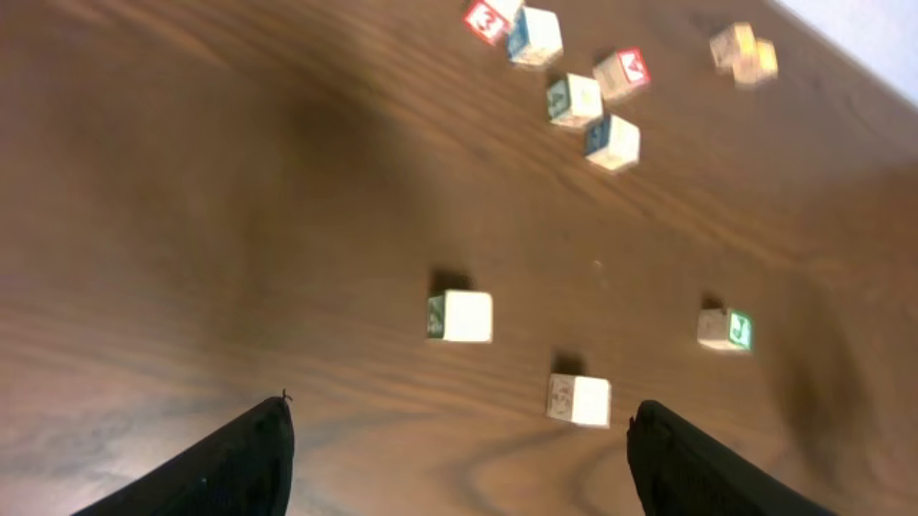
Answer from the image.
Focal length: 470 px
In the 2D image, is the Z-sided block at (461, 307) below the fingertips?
No.
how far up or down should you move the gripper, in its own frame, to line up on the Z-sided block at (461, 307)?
78 mm down.
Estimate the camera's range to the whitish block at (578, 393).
311 mm.
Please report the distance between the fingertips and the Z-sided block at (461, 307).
187 mm.
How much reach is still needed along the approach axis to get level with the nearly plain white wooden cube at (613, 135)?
302 mm.
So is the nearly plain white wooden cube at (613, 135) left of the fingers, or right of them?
Right.
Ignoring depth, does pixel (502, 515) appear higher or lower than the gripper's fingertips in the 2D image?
Lower.
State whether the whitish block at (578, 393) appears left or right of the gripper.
Right.
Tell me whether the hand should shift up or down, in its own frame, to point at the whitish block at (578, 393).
Down.
